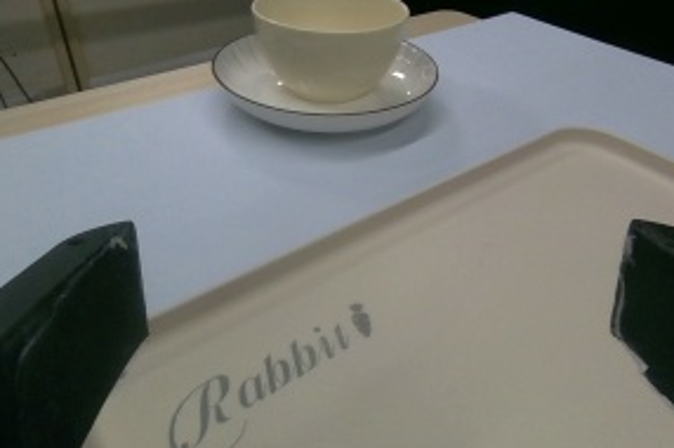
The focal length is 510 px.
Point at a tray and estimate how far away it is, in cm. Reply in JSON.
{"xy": [406, 361], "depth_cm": 22.5}
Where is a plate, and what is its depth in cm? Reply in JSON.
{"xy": [413, 69], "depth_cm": 43.2}
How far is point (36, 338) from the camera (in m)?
0.062
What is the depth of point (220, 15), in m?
1.600
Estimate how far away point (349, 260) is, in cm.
27.2
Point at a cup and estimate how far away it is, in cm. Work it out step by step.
Location: (352, 55)
Endpoints: (260, 44), (399, 44)
Apparent span = 399 - 260 = 139 px
Physical span ≈ 10.2 cm
Distance = focal length × physical span / apparent span = 510 × 10.2 / 139 = 37.4 cm
